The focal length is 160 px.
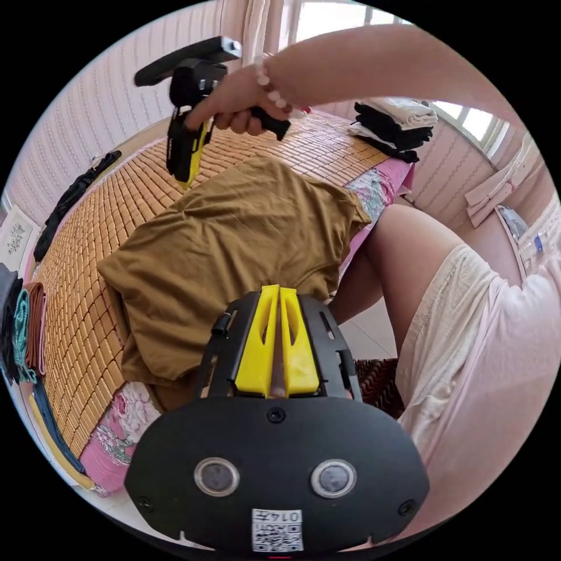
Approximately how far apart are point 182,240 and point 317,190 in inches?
11.94

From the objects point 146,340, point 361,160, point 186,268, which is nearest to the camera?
point 146,340

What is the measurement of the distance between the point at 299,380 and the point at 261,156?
1.713ft

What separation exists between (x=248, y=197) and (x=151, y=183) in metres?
0.387

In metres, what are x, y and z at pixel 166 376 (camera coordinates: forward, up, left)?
(0.161, -0.115, 0.149)

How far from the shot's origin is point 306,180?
0.340m

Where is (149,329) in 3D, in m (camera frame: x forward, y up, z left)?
(0.185, -0.062, 0.189)

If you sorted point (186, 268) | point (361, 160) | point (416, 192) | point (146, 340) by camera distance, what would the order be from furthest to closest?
point (416, 192) → point (361, 160) → point (186, 268) → point (146, 340)

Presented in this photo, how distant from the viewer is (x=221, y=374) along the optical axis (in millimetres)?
63

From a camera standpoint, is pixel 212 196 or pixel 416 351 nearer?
pixel 416 351

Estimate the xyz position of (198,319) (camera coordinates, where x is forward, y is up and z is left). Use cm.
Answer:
(22.3, -5.1, 12.4)

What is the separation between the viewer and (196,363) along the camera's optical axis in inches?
7.36

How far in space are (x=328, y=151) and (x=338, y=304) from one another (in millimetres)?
571

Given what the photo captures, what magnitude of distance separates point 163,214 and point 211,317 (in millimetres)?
253

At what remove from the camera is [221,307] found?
0.236m

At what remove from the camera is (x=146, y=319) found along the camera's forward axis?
7.51 inches

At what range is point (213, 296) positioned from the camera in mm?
239

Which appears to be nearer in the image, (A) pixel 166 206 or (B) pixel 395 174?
(A) pixel 166 206

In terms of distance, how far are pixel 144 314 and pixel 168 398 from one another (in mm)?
133

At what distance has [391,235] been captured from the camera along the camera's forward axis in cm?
34.4

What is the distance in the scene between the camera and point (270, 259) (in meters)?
0.268

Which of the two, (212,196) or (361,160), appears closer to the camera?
(212,196)

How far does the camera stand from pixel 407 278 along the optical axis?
274 mm
